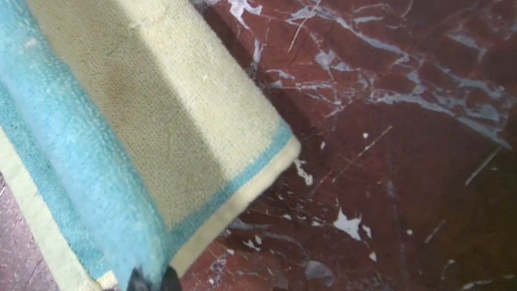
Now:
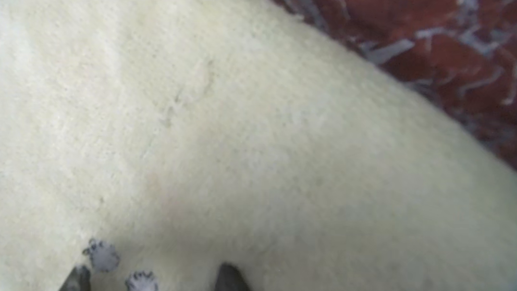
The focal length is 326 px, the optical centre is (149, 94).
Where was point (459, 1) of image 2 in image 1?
[251, 64]
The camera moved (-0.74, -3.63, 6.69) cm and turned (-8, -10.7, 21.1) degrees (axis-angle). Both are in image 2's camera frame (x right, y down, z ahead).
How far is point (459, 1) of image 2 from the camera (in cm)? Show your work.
In image 1: (251, 64)
Lens distortion: small, but non-square pixels can throw off triangulation
Depth ≈ 7.6 cm
